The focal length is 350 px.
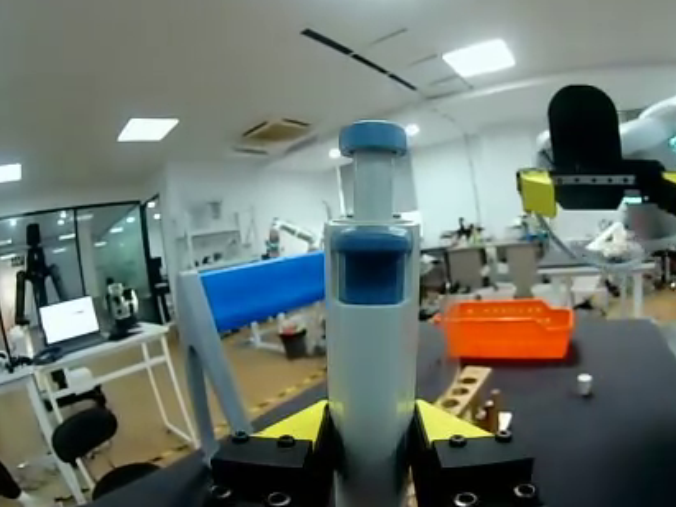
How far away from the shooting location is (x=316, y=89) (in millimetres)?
3317

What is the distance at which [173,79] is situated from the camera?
2491mm

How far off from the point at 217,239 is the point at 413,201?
3330mm

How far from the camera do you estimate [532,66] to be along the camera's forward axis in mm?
2909

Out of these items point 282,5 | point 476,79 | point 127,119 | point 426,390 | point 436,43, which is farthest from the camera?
point 476,79

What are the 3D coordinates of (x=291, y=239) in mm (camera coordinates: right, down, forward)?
(-769, -235, 5814)

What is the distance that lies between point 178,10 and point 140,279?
4.737 meters

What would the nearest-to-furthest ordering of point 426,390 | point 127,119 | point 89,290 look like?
1. point 426,390
2. point 127,119
3. point 89,290

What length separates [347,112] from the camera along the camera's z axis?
410.3cm

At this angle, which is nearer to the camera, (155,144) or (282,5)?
(282,5)

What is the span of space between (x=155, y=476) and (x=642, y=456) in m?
0.633

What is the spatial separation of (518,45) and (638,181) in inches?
127.65

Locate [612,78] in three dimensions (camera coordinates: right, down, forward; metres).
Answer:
(3.033, -2.084, 2.676)

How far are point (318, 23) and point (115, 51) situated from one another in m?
1.493

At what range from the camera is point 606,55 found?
2.350 metres

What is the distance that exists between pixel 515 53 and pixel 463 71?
1.907 ft

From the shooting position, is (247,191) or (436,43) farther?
(247,191)

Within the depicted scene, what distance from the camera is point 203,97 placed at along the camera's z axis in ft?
9.784

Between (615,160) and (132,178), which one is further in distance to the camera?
(132,178)

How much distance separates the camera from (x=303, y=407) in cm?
57.5

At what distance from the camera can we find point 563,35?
217.9 cm

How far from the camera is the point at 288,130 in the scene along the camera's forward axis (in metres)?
4.380

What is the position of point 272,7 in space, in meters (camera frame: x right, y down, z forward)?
(-0.470, -1.628, 1.867)
